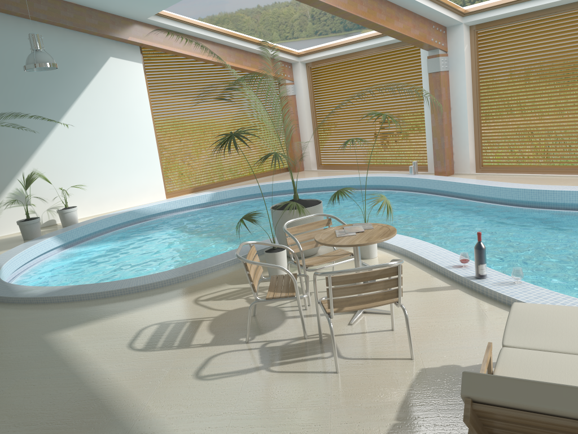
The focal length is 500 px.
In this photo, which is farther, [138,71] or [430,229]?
[138,71]

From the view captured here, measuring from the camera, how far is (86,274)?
25.1ft

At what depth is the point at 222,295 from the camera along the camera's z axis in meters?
5.28

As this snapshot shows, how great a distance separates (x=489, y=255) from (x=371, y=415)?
3.93 metres

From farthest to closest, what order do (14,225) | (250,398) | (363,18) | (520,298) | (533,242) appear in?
(14,225) > (363,18) > (533,242) > (520,298) > (250,398)

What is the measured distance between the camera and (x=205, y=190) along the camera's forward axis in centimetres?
1308

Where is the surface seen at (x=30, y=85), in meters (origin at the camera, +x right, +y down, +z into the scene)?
(-5.30, -2.71, 10.28)

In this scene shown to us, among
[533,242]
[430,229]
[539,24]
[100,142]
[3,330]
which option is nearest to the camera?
[3,330]

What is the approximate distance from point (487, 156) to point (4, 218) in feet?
33.4

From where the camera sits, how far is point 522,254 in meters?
6.13

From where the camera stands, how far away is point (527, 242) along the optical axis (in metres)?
6.56

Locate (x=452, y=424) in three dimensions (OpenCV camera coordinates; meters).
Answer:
(0.91, 1.16, 2.80)

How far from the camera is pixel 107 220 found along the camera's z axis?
10503 mm

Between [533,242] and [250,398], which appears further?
[533,242]

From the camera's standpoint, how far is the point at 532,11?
9.13m

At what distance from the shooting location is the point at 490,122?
10540 millimetres

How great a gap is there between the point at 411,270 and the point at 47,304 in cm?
409

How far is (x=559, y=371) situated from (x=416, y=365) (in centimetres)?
116

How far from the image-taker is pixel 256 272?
4301mm

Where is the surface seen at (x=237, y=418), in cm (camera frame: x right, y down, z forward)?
(-32, 125, 310)

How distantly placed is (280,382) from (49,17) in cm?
968

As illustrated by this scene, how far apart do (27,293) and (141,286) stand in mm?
1434

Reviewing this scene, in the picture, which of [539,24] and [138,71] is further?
[138,71]
